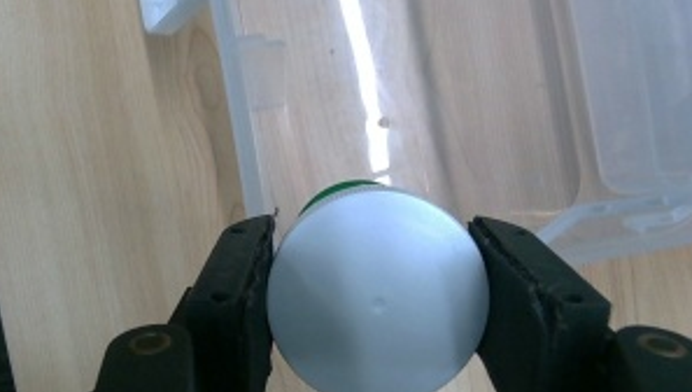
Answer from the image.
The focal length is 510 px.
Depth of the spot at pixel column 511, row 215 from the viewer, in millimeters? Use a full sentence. The spot at pixel column 511, row 215 has a depth from the camera of 290 millimeters.
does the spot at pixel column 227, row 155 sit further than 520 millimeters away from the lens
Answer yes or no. no
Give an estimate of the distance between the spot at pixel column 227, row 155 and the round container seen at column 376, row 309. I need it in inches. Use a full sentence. The 3D distance between the spot at pixel column 227, row 155 and the round container seen at column 376, row 309 comes to 8.0 inches.
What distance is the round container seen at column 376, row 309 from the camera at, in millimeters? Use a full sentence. The distance from the camera to the round container seen at column 376, row 309 is 87 millimeters.
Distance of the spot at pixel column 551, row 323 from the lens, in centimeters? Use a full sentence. The spot at pixel column 551, row 323 is at a depth of 7.1 centimeters.
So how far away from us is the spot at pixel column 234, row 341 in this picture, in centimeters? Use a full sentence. In camera coordinates, the spot at pixel column 234, row 341 has a depth of 7.1 centimeters.
